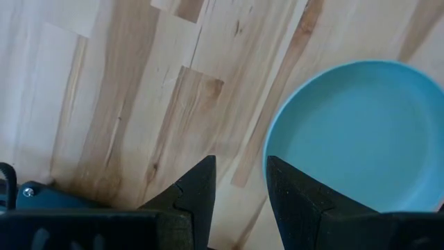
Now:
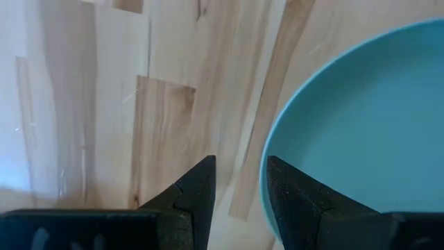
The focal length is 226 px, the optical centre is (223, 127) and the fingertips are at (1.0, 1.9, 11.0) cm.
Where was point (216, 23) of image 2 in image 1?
[246, 40]
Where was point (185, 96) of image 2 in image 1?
[215, 87]
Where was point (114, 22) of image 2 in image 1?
[173, 25]
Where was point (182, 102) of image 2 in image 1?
[212, 90]
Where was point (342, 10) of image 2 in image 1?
[325, 45]
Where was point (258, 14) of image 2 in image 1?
[274, 40]
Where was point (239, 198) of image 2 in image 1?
[241, 168]
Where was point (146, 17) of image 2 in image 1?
[199, 26]
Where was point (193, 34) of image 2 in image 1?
[230, 44]
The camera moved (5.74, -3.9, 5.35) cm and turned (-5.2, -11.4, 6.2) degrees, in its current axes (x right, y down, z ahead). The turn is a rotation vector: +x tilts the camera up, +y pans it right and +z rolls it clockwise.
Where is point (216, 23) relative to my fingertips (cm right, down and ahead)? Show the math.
Match in image 1: (246, 40)
Lens distortion: small
With the camera's turn undone = (246, 40) rotated by (5.2, 11.4, -6.2) degrees = (283, 7)
Parallax in x = 283 - 216 = 67 px
Pixels from centre = 283 - 223 = 60 px
Depth = (focal length * move right - pixels from centre * move ahead) / parallax = (226 * 5.74 - 60 * 5.35) / 67 = (1297.24 - 321) / 67 = 976.24 / 67 = 14.6 cm
Right of the camera = (x - centre x) * depth / focal length = (216 - 223) * 14.6 / 226 = -0.5 cm
Down from the camera = (y - centre y) * depth / focal length = (23 - 127) * 14.6 / 226 = -6.7 cm
Offset = (right, down, depth) - fingertips = (-0.5, -6.7, 14.6) - (1.0, 1.9, 11.0) = (-1.5, -8.6, 3.6) cm
If I closed now, would that point be between the fingertips? no
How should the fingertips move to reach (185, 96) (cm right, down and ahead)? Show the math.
Match in image 1: (215, 87)
Lens distortion: small
With the camera's turn undone = (215, 87) rotated by (5.2, 11.4, -6.2) degrees = (255, 64)
Parallax in x = 255 - 185 = 70 px
Pixels from centre = 255 - 223 = 32 px
Depth = (focal length * move right - pixels from centre * move ahead) / parallax = (226 * 5.74 - 32 * 5.35) / 70 = (1297.24 - 171.2) / 70 = 1126.04 / 70 = 16.1 cm
Right of the camera = (x - centre x) * depth / focal length = (185 - 223) * 16.1 / 226 = -2.7 cm
Down from the camera = (y - centre y) * depth / focal length = (96 - 127) * 16.1 / 226 = -2.2 cm
Offset = (right, down, depth) - fingertips = (-2.7, -2.2, 16.1) - (1.0, 1.9, 11.0) = (-3.7, -4.1, 5.1) cm
If I closed now, would that point be between the fingertips? no
